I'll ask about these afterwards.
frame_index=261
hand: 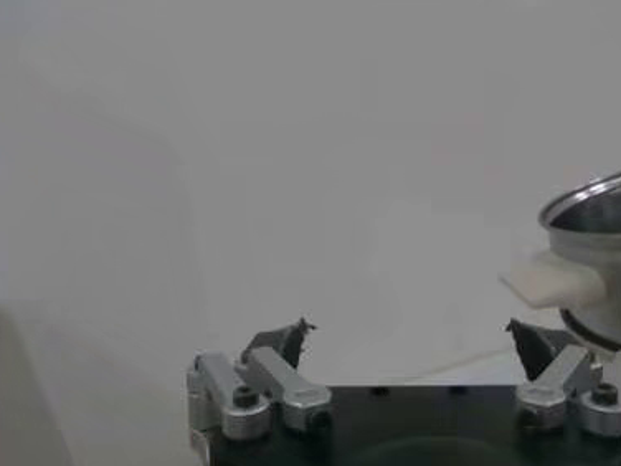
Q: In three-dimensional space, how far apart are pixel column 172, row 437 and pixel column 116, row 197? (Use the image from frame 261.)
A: 333 mm
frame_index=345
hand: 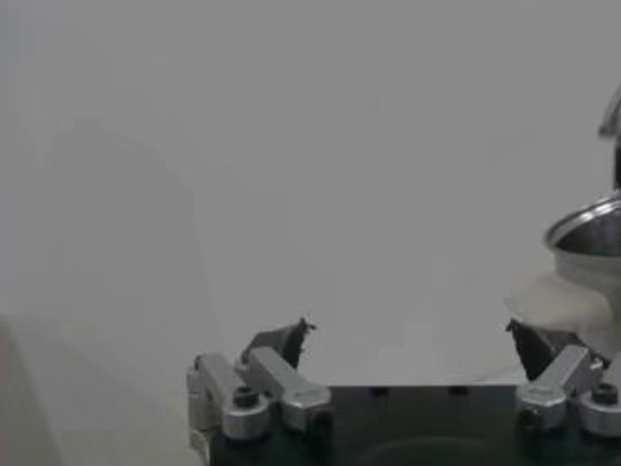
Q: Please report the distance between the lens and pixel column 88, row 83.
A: 727 mm
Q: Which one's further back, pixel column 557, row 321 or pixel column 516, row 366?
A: Pixel column 516, row 366
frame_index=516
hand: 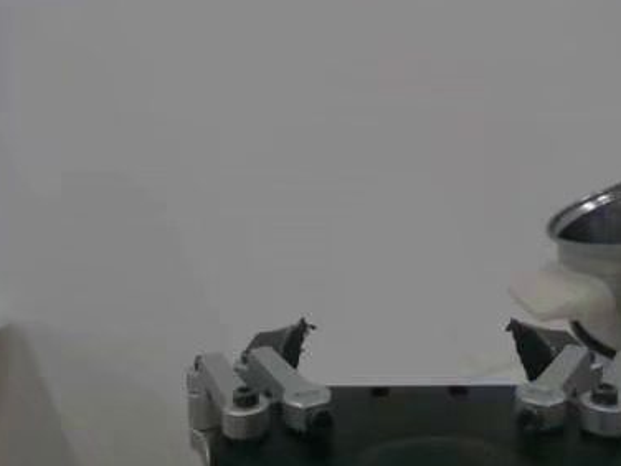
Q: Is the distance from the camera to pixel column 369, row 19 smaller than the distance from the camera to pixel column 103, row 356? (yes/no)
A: Yes
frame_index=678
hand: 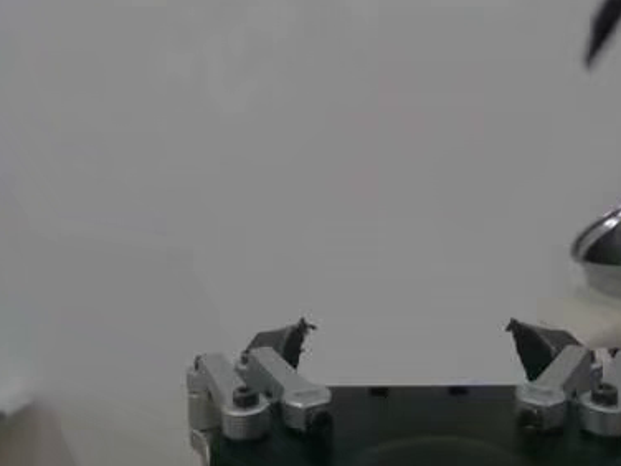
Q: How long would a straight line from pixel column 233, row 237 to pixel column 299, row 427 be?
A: 575 mm
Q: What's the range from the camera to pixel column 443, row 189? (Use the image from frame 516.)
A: 691 mm
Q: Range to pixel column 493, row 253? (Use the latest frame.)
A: 674 mm
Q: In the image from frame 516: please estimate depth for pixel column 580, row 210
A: 422 mm
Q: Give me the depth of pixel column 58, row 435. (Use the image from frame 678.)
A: 778 mm
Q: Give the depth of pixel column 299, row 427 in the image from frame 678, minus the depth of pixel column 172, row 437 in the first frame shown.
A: -624 mm
